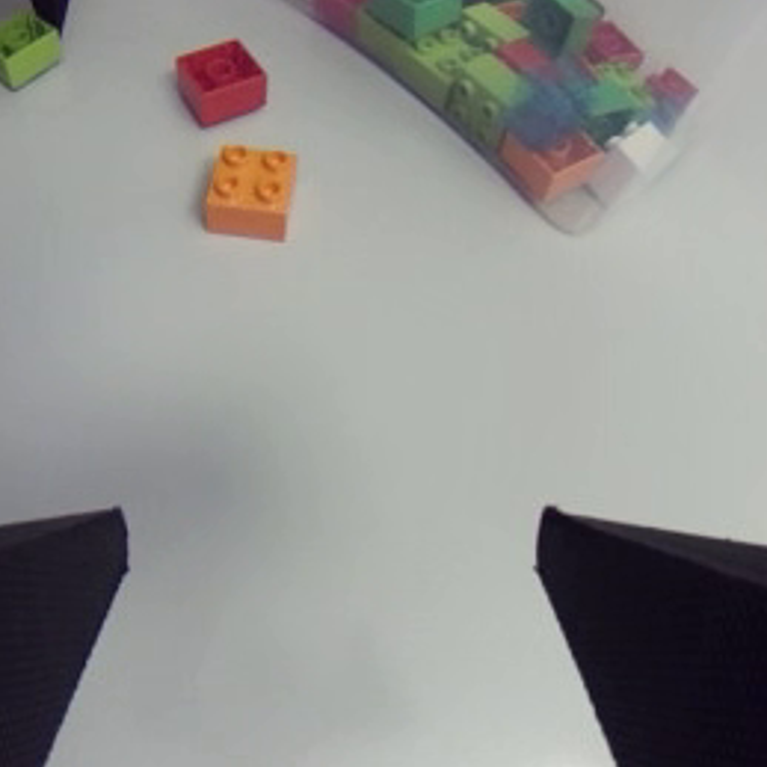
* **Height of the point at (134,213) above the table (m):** 0.00
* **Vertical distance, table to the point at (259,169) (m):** 0.02
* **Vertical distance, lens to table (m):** 0.22
